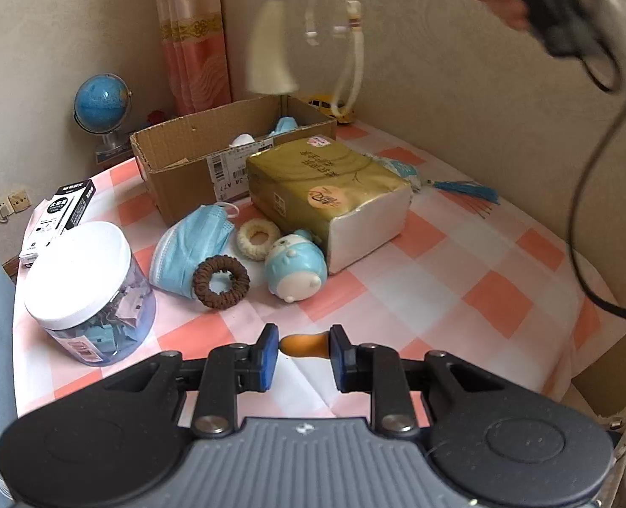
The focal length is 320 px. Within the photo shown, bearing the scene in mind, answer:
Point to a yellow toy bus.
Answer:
(324, 106)

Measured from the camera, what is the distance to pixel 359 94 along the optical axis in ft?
1.626

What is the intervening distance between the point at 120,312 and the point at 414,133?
450mm

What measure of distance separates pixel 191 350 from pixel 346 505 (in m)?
0.202

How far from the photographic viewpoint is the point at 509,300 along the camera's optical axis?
0.239 metres

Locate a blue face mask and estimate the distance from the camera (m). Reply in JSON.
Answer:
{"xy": [190, 248], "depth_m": 0.247}

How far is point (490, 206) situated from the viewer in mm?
340

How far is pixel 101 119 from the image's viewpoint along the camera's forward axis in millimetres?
798

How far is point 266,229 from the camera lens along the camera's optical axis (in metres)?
0.293

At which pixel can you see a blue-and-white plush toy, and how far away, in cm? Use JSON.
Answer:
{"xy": [295, 269], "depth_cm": 21.8}

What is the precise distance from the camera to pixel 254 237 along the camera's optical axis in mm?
298

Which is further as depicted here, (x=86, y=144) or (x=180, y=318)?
(x=86, y=144)

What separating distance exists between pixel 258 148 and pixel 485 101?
0.291 meters

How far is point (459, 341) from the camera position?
0.706 ft

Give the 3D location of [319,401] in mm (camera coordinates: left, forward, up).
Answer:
(-5, 187, -95)

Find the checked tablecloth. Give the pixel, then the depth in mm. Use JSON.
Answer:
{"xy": [435, 277], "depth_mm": 262}

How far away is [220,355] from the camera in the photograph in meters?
0.093

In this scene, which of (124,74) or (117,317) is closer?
(117,317)

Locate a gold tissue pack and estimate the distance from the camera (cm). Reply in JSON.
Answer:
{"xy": [329, 196], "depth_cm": 24.3}

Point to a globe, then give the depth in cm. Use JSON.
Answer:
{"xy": [101, 108], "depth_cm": 77.0}

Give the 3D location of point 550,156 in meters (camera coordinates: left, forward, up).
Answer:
(-0.285, 0.284, 0.117)

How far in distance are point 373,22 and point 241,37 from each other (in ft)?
1.523

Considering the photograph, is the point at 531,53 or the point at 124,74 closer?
the point at 531,53
